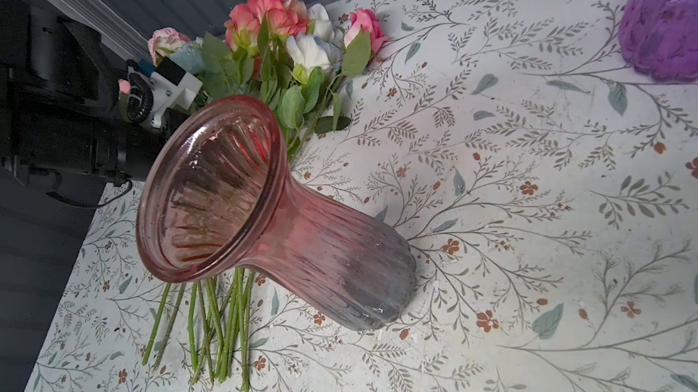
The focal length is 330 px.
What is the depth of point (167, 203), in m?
0.192
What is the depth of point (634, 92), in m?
0.308
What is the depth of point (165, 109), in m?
0.349
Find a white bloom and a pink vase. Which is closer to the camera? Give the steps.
White bloom: at (311, 52), depth: about 42.1 cm
Pink vase: at (226, 211), depth: about 21.3 cm
Compare the depths: 21.3 < 42.1
Closer: pink vase
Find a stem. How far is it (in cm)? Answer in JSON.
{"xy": [154, 340], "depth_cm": 46.2}
